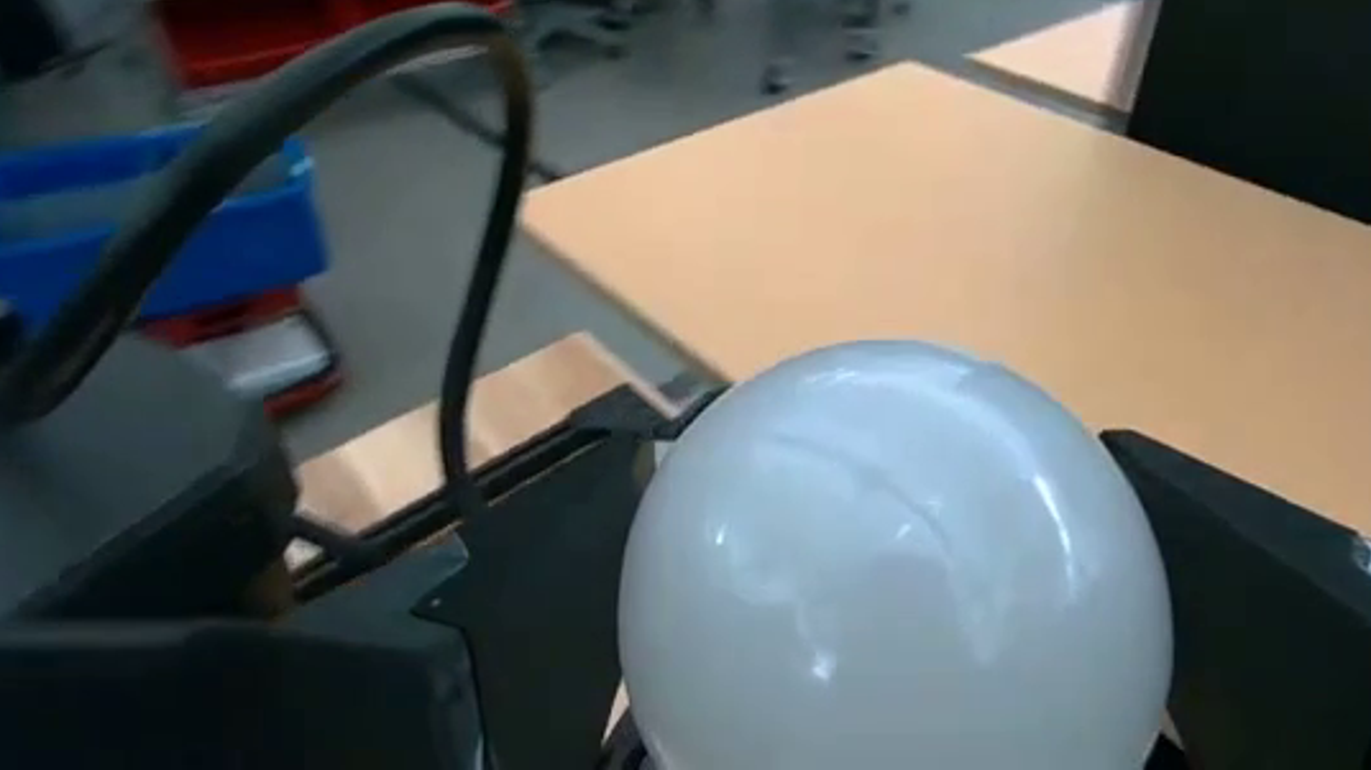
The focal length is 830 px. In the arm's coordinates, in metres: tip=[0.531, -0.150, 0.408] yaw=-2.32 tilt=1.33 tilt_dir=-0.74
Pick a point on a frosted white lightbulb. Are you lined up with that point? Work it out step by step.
Frosted white lightbulb: at (891, 553)
Spot straight below the gripper: below the picture
Error right in the picture ≈ -0.002 m
Error up in the picture ≈ -0.032 m (as if seen from straight overhead; perspective puts the point's pixel above the landing spot)
Picture right, in the arm's axes = (cos(yaw), sin(yaw)) = (cos(-2.32), sin(-2.32)) = (-0.681, -0.732)
Picture up, in the arm's axes = (-sin(yaw), cos(yaw)) = (0.732, -0.681)
Move = error right × picture right + error up × picture up = -0.002 × (-0.681, -0.732) + (-0.032) × (0.732, -0.681) = (-0.022, 0.023) m
New position = tip + move = (0.531, -0.150) + (-0.022, 0.023) = (0.509, -0.127) m
Distance to move = √((-0.022)² + 0.023²) = 0.032 m
Lined up (within 0.02 m)? 0.032 ≥ 0.02, so no
